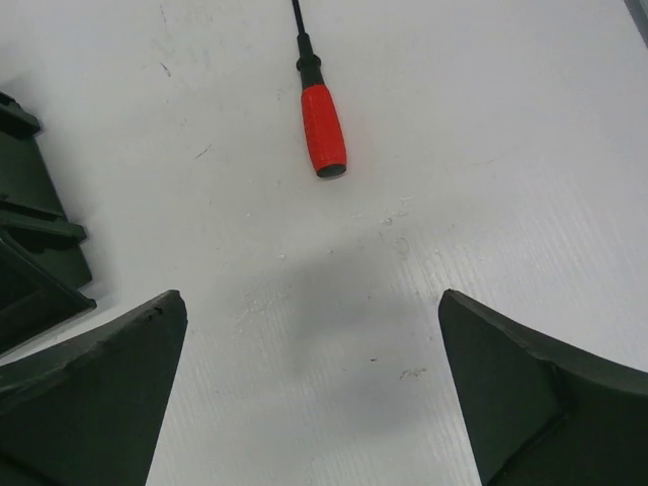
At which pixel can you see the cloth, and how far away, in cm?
Not in frame.
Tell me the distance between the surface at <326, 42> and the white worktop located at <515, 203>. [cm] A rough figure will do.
16
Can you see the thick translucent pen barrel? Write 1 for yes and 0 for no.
0
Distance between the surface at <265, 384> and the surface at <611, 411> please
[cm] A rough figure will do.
23
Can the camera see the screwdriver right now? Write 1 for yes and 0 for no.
1
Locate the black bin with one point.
<9, 223>
